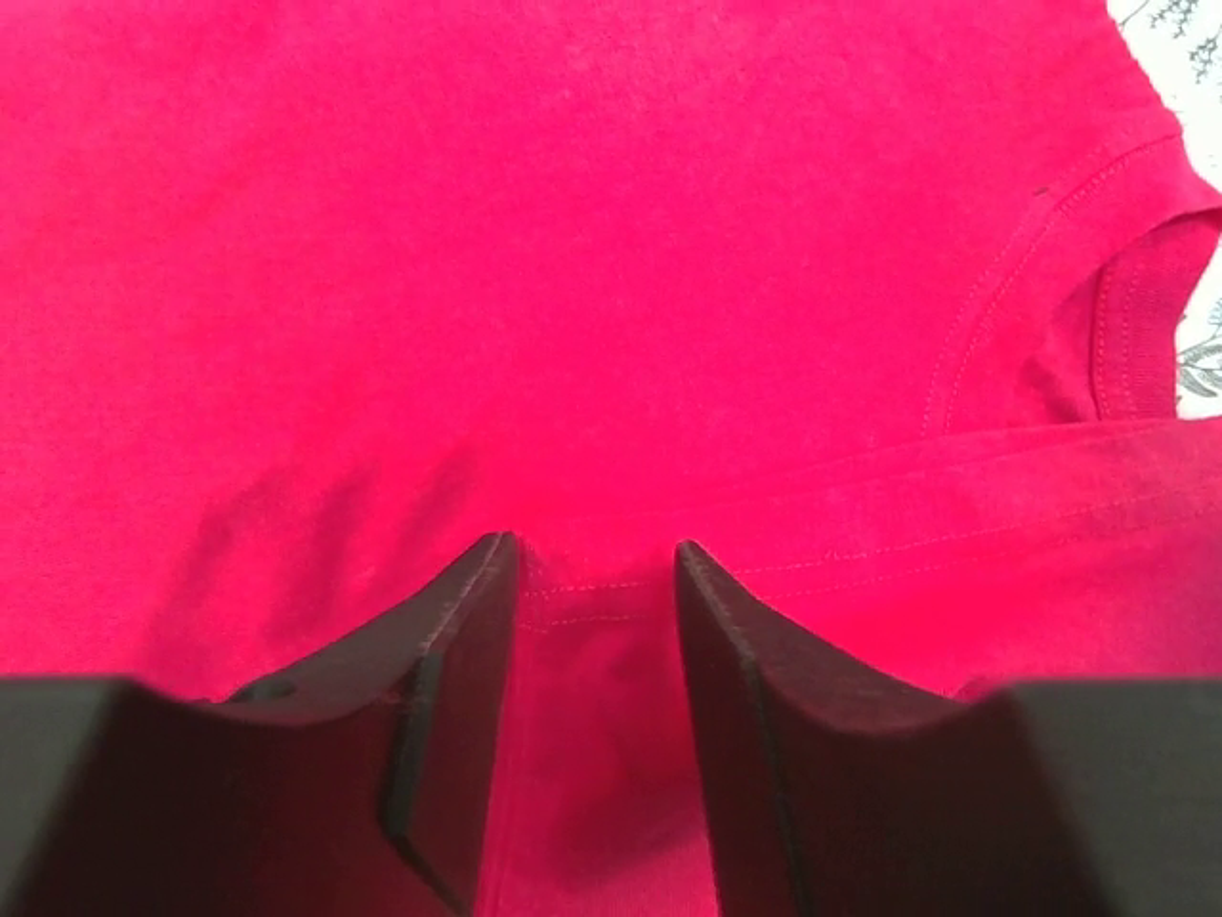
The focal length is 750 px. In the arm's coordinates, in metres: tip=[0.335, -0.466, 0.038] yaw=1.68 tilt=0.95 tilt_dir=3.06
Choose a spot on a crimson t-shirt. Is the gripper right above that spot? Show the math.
Crimson t-shirt: at (808, 287)
Spot straight below the gripper: (580, 553)
Error right in the image ≈ 0.051 m
Error up in the image ≈ 0.060 m
Image right, in the arm's axes = (cos(yaw), sin(yaw)) = (cos(1.68), sin(1.68)) = (-0.109, 0.994)
Image up, in the arm's axes = (-sin(yaw), cos(yaw)) = (-0.994, -0.109)
Move = error right × image right + error up × image up = 0.051 × (-0.109, 0.994) + 0.060 × (-0.994, -0.109) = (-0.065, 0.044) m
Goal = tip + move = (0.335, -0.466) + (-0.065, 0.044) = (0.270, -0.422) m
Length of the move = √((-0.065)² + 0.044²) = 0.078 m
Lined up (within 0.02 m)? 0.078 ≥ 0.02, so no
